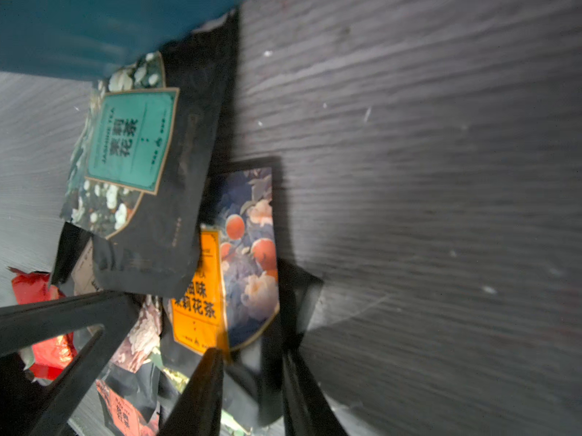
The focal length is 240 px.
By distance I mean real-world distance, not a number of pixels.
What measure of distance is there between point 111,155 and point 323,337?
104mm

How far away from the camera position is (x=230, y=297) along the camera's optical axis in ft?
0.269

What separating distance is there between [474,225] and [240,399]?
0.290ft

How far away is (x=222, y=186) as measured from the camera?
0.084 meters

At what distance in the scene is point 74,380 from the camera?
98 mm

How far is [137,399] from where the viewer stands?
0.471 ft

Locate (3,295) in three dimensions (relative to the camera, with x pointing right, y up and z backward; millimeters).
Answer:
(-424, -107, -303)

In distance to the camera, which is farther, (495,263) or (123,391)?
(123,391)

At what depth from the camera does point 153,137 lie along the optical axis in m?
0.081

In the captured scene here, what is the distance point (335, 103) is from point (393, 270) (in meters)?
0.047

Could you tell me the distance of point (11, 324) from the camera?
0.253 feet

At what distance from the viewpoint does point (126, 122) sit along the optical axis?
8.6 cm

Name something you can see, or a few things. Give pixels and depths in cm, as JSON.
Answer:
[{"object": "orange-labelled bag", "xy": [199, 298], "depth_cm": 8.9}]

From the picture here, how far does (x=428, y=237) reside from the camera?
0.225ft

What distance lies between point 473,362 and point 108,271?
13.6 centimetres

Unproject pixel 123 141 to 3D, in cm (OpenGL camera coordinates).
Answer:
(-6.5, 2.8, -8.7)

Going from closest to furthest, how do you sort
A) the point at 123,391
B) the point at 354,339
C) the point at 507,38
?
1. the point at 507,38
2. the point at 354,339
3. the point at 123,391

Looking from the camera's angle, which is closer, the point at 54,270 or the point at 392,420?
the point at 392,420
